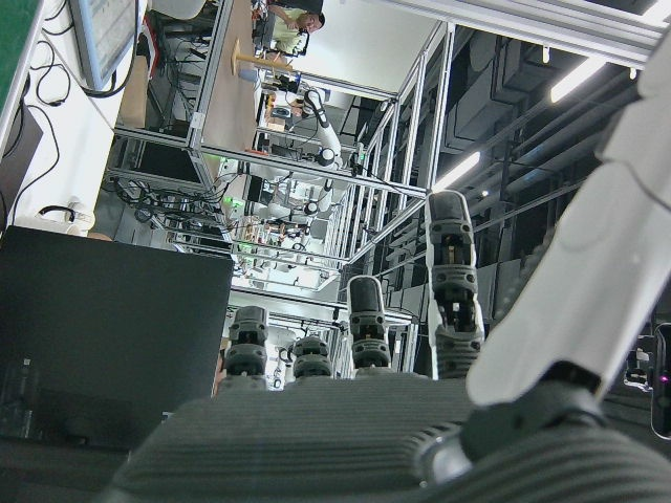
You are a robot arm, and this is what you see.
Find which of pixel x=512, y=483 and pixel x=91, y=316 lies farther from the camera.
Pixel x=91, y=316.

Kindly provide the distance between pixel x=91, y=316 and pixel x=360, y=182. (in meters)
1.799 m.

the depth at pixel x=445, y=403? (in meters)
0.087 m.

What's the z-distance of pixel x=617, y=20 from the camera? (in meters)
0.632 m.

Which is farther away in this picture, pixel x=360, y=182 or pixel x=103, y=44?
Pixel x=360, y=182.

